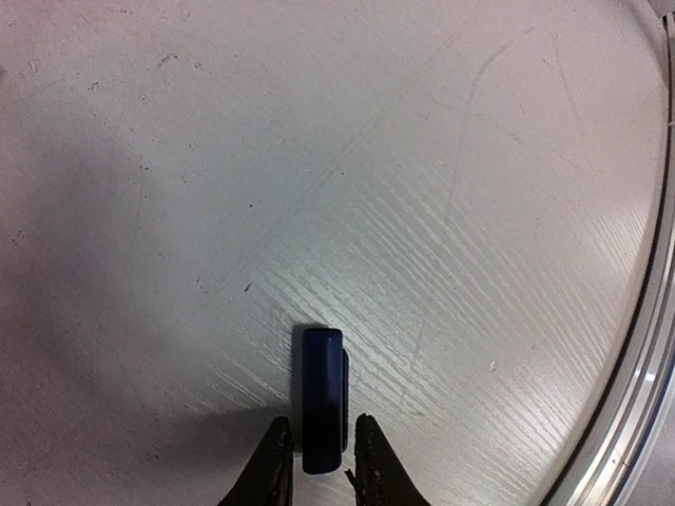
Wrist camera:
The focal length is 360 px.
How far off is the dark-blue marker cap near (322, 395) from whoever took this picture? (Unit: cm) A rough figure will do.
Depth: 9 cm.
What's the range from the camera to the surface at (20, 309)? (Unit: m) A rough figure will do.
Approximately 0.08 m.
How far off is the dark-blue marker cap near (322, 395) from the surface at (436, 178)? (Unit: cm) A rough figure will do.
My estimate is 8 cm.
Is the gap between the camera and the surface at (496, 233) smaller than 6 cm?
nope
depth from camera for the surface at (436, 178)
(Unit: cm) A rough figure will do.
It's roughly 12 cm from the lens.
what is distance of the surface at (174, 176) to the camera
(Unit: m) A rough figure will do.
It's about 0.09 m away.
